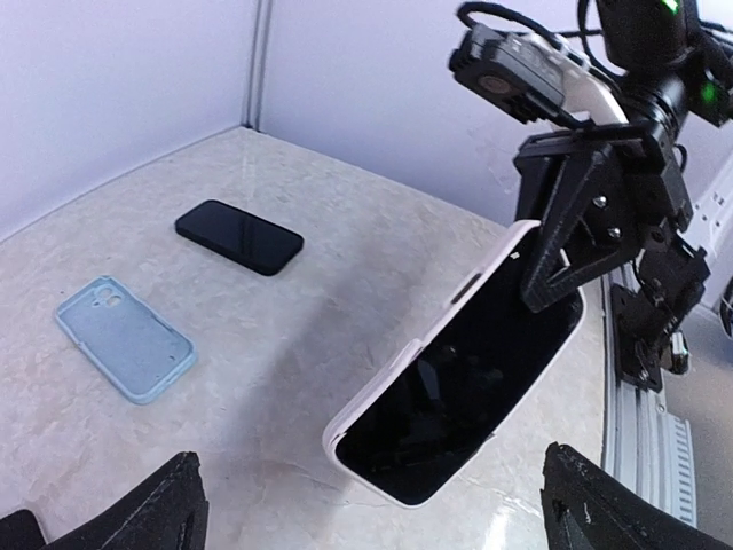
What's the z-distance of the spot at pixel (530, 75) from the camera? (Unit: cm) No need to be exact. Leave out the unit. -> 16
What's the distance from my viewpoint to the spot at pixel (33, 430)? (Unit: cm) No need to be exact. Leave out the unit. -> 23
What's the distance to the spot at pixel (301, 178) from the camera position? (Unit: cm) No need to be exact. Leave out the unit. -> 61
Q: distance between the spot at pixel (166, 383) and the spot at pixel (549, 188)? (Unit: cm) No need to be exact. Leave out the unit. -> 31
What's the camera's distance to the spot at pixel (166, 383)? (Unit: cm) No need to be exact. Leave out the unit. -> 29
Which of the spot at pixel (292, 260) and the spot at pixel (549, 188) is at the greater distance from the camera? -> spot at pixel (292, 260)
